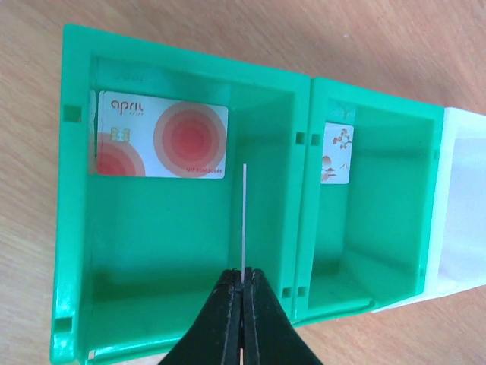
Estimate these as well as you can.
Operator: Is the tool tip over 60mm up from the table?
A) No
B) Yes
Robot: B)
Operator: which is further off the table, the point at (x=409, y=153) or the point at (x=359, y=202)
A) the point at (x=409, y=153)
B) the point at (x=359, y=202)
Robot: A)
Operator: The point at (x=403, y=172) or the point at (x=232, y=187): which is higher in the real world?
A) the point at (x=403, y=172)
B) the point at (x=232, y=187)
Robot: A)
